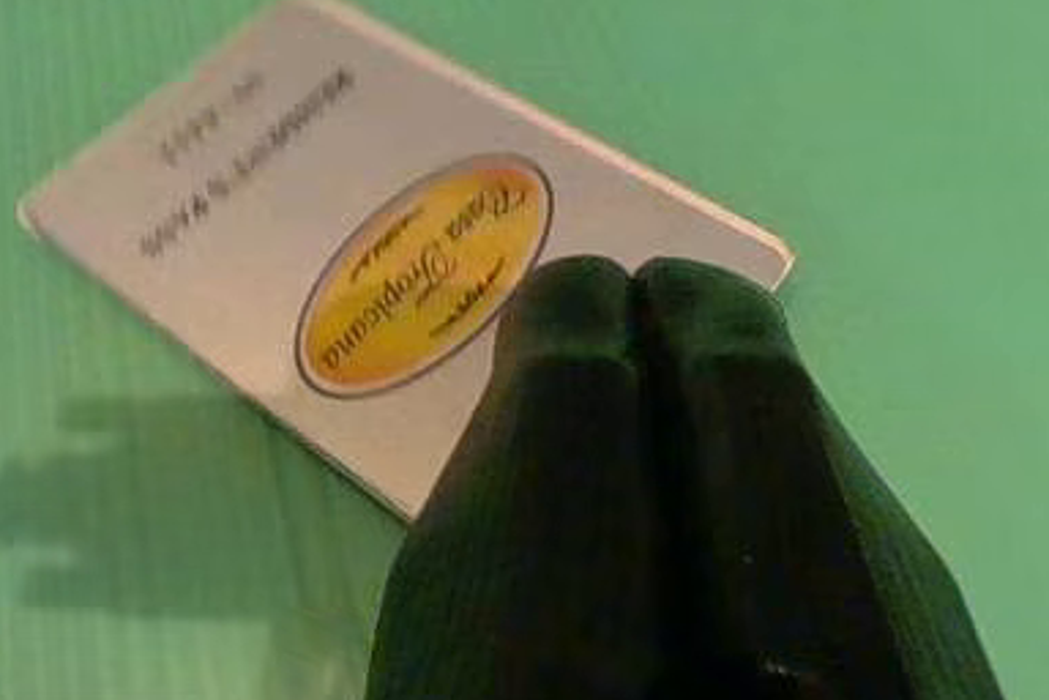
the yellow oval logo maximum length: 0.037 m.
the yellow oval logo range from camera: 0.130 m.
